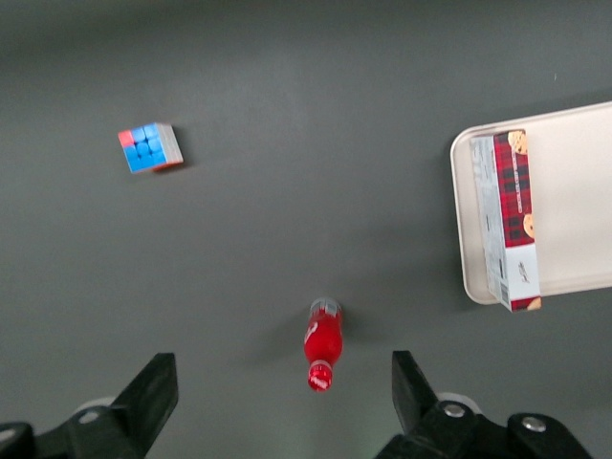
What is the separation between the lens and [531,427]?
0.093 m

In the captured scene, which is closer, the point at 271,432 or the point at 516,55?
the point at 516,55

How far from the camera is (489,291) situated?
57.3cm

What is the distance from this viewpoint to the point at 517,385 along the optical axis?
607 mm

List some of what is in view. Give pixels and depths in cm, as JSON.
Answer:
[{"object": "box", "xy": [509, 221], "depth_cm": 47.0}, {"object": "tray", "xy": [574, 190], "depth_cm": 53.4}]

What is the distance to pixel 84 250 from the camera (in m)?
0.607

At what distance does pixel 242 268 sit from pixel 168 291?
133 mm

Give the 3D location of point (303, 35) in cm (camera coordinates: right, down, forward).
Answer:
(-0.7, -27.7, 51.4)

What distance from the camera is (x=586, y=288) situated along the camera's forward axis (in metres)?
0.558

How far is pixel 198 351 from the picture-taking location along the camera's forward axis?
2.081 feet

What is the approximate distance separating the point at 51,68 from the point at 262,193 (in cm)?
36.2

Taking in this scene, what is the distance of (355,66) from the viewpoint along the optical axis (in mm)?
518

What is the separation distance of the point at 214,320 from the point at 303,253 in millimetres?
191

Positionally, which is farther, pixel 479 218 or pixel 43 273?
pixel 43 273

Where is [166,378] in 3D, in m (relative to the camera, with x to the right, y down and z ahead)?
(-0.053, 0.054, 0.139)

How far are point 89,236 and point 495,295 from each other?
64.3 centimetres

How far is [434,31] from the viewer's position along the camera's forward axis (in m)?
0.501

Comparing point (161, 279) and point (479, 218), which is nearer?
point (479, 218)
